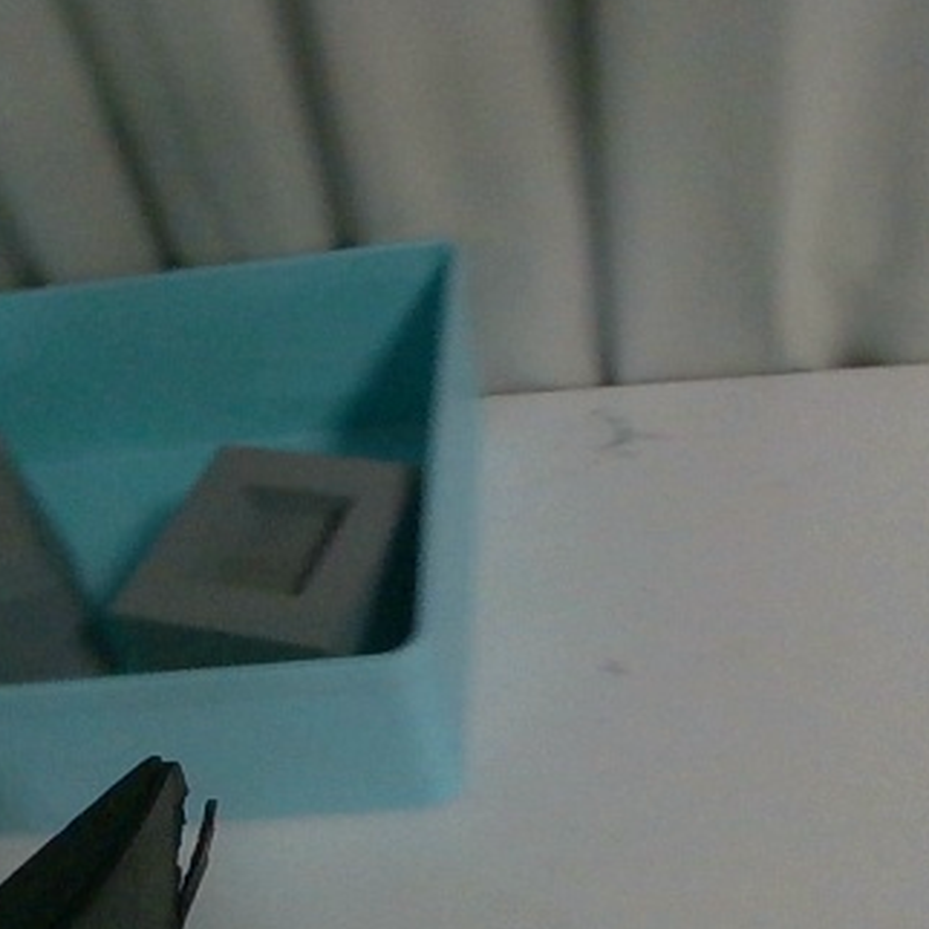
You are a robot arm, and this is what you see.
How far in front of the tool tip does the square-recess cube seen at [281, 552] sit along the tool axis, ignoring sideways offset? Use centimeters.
about 27.7 centimeters
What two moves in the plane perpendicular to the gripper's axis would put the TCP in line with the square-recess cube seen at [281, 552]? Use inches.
3.6 inches to the left, 6.0 inches down
